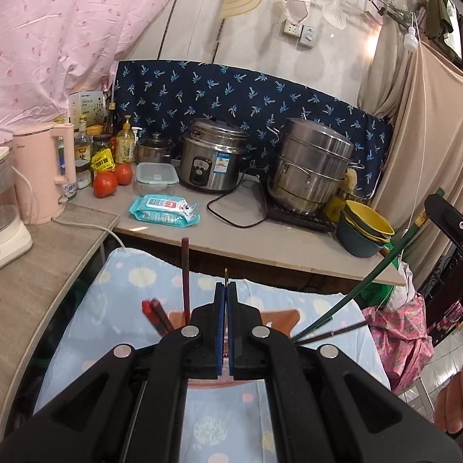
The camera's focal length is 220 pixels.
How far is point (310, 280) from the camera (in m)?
0.806
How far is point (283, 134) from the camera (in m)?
0.694
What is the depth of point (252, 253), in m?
0.591
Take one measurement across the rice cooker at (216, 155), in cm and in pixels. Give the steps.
Real size ≈ 21.9 cm
Edge pixels: (182, 149), (241, 160)
Size in the image = √((241 - 182)² + (160 - 149)²) = 60 px
